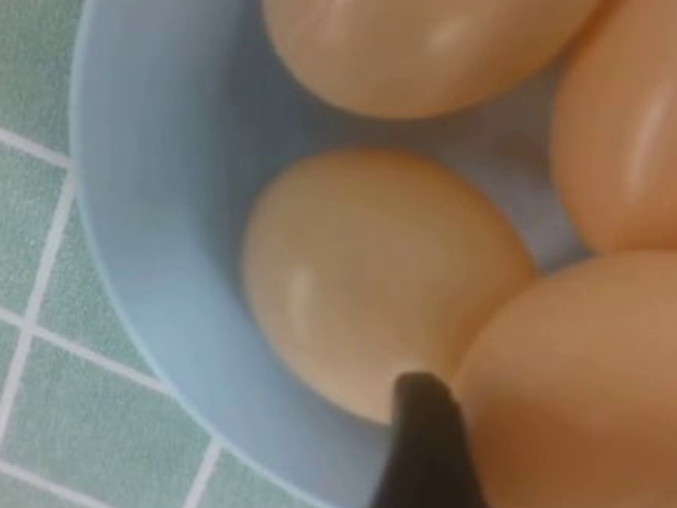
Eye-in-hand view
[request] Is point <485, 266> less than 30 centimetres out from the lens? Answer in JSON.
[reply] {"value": true}
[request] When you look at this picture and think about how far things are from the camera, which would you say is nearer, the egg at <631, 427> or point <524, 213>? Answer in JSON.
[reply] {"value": "egg at <631, 427>"}
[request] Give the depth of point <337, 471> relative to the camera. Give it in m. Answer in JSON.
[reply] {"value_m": 0.156}
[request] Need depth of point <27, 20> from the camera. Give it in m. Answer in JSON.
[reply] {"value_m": 0.175}
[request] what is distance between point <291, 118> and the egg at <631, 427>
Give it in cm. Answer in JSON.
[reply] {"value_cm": 8.7}
